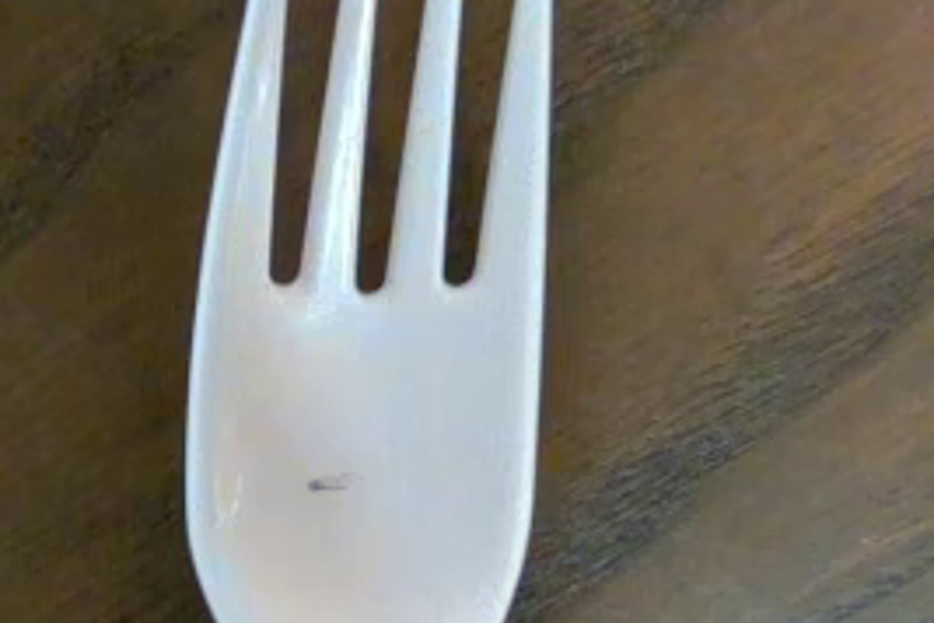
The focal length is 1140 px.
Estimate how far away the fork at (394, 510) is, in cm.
8.4
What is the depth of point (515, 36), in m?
0.077
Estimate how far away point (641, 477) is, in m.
0.087
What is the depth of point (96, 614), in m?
0.091
